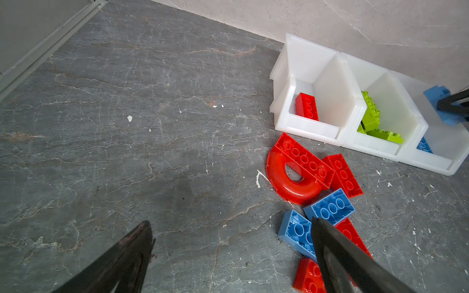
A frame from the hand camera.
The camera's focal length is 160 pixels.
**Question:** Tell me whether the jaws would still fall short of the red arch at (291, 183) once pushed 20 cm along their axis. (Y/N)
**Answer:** N

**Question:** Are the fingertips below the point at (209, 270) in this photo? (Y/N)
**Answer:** N.

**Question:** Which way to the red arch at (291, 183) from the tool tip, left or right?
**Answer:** Pretty sure it's right.

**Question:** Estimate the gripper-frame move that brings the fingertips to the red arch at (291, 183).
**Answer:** You'd move 8.5 cm right, 7.2 cm down and 12.2 cm forward.

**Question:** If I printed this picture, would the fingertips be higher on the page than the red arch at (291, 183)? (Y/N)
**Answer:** N.

